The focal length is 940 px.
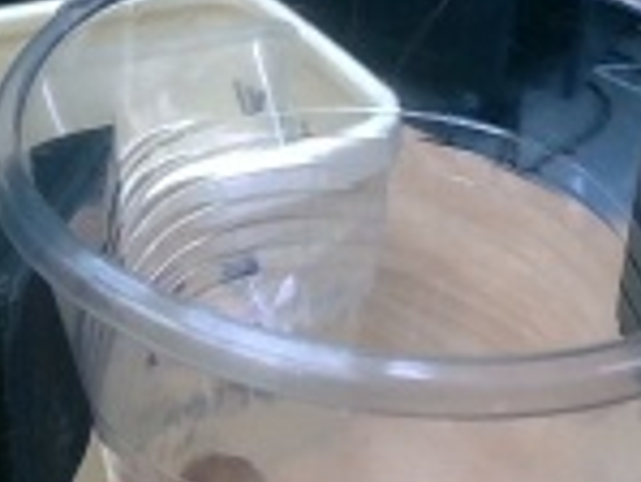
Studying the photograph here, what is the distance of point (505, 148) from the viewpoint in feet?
0.423

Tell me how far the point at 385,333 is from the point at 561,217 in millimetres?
41

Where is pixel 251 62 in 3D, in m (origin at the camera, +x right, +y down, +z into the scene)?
(-0.009, -0.023, 0.119)

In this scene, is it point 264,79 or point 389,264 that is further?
point 389,264

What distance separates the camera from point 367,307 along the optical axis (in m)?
0.152

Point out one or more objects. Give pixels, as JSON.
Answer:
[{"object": "clear plastic cup", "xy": [406, 290]}]

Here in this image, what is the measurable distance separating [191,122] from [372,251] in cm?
4.2

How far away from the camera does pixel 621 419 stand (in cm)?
6.7

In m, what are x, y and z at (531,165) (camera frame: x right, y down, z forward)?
(0.028, -0.010, 0.127)

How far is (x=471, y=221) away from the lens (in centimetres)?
13.8

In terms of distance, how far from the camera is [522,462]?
0.221 feet

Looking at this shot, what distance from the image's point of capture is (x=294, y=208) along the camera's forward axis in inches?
5.30

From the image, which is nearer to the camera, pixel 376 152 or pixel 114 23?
pixel 114 23

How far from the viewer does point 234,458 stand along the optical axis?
0.068m

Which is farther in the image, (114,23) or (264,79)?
(264,79)

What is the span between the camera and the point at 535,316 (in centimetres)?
13.2

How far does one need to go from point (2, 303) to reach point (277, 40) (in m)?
0.062

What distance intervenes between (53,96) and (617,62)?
0.064 m
